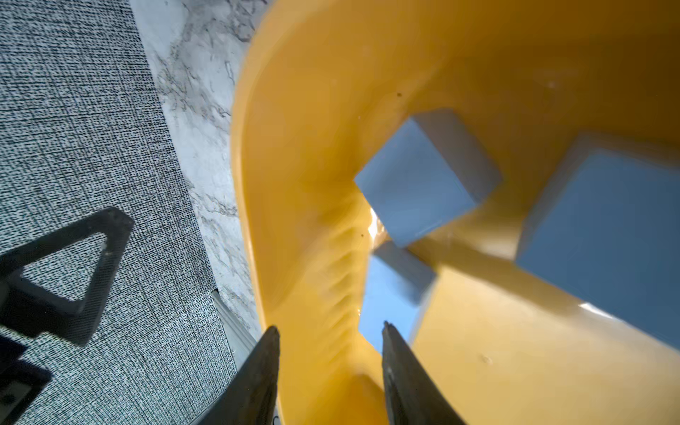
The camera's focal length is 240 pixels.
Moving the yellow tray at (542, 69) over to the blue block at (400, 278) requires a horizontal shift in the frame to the left.
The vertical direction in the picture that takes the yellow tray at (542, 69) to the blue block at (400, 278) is down.
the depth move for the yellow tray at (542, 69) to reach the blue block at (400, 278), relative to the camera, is farther
